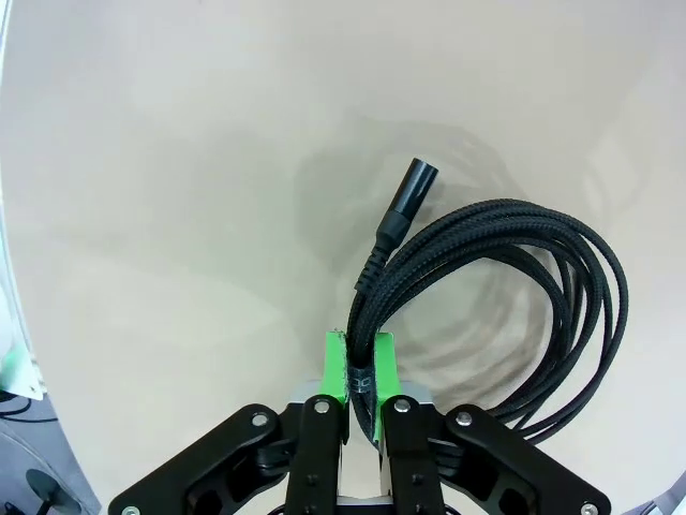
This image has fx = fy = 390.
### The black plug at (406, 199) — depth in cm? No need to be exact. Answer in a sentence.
Along the camera's viewing axis, the black plug at (406, 199) is 13 centimetres out.

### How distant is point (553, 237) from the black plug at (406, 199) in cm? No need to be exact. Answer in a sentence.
The straight-line distance between the black plug at (406, 199) and point (553, 237) is 7 centimetres.

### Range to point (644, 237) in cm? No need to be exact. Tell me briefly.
The range from the camera to point (644, 237) is 18 centimetres.

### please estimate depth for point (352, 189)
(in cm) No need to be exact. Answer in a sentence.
Seen from the camera, point (352, 189) lies at a depth of 16 centimetres.

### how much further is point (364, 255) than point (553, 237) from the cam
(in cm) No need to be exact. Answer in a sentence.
Relative to the camera, point (364, 255) is deeper than point (553, 237) by 3 centimetres.

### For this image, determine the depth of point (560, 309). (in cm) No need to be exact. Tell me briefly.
Point (560, 309) lies at roughly 16 centimetres from the camera.

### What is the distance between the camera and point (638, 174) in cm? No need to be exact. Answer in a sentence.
The distance from the camera to point (638, 174) comes out to 16 centimetres.

